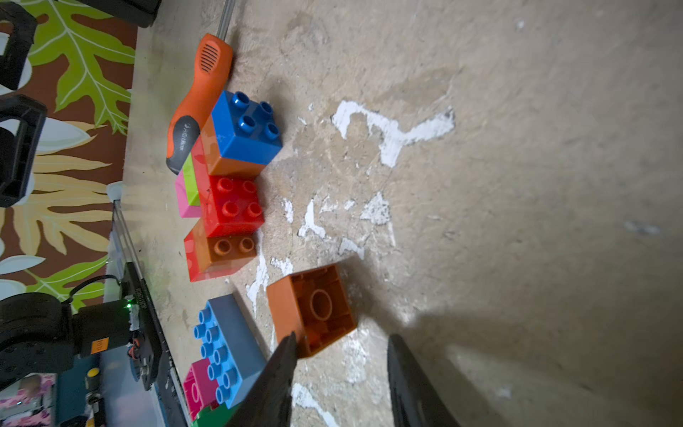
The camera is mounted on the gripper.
Measured against the claw, the long blue brick at (226, 347) lies left.
